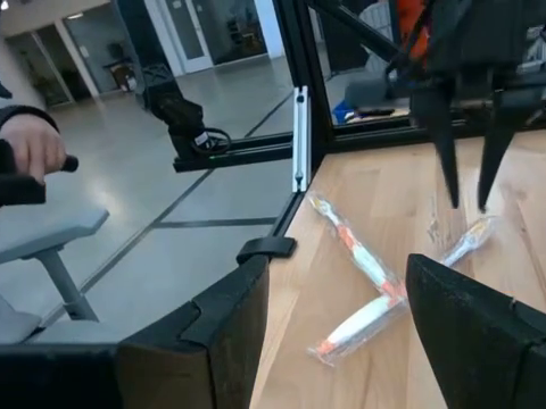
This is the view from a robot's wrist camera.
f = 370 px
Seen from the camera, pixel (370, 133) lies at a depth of 0.531 meters.
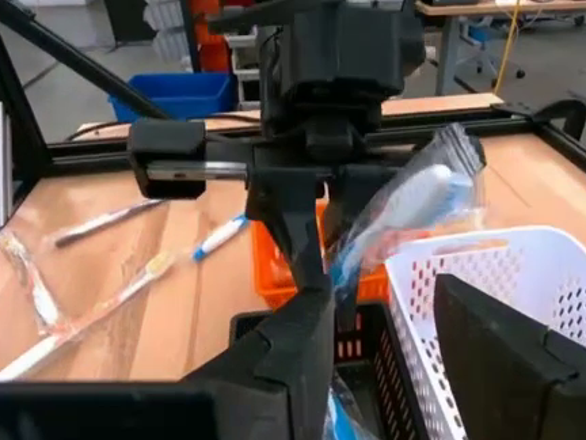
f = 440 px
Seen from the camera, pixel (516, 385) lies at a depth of 0.063 meters.
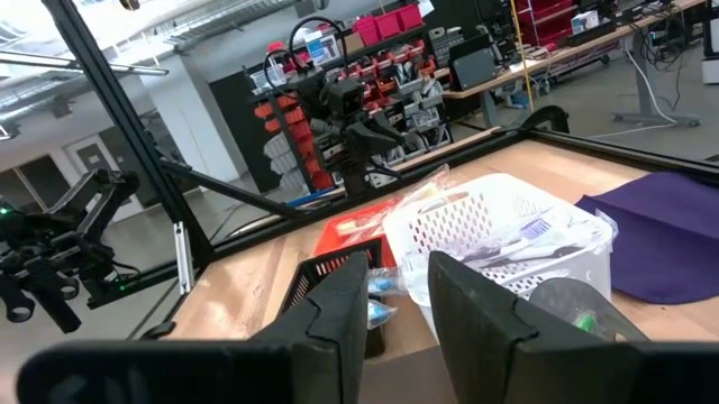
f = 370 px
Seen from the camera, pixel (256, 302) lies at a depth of 0.530 meters.
